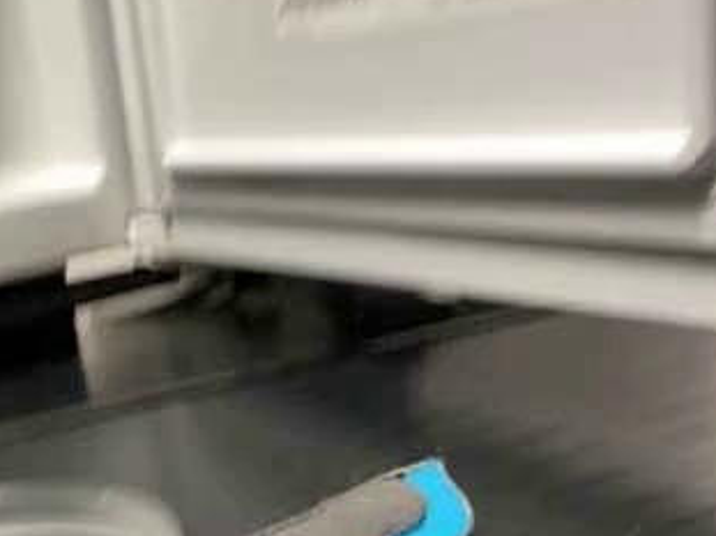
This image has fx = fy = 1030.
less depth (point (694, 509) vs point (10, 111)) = Point (694, 509)
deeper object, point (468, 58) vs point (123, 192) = Point (123, 192)
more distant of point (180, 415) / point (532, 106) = Point (180, 415)
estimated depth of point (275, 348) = 17.0 inches
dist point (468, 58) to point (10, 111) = 10.5 inches
